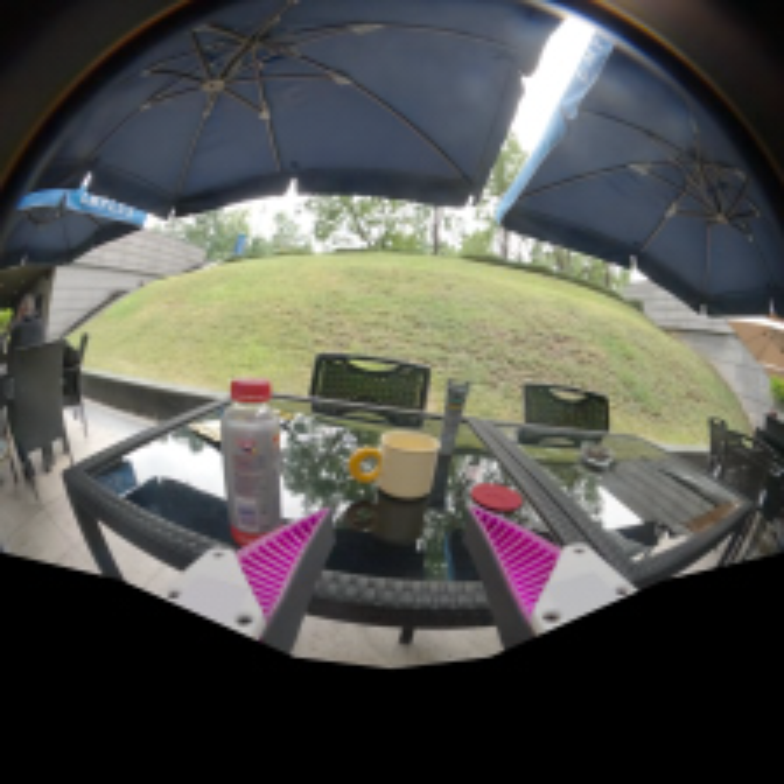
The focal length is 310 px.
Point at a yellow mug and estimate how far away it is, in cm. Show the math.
Position in the image: (407, 460)
Endpoints: (355, 454), (431, 469)
Apparent size = sqrt((431 - 355)^2 + (469 - 454)^2) = 77 px
Actual size ≈ 11.0 cm
Depth = focal length * actual size / apparent size = 310 * 11.0 / 77 = 44.3 cm
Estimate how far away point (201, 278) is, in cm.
426.1
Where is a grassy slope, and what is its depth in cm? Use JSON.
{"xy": [495, 327], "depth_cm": 396.2}
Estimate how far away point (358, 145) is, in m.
1.402
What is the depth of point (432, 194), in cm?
166.5
